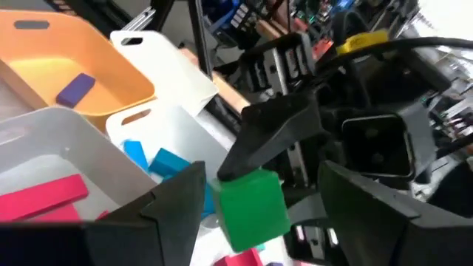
Which one are the fingertips closer to: the blue block at (168, 165) or the green block at (248, 198)?
the green block
State whether the purple block at (77, 88) appears left or right of the gripper.
left
How far forward is the purple block at (77, 88), measured from the fingertips along where the gripper points?
11.3 inches
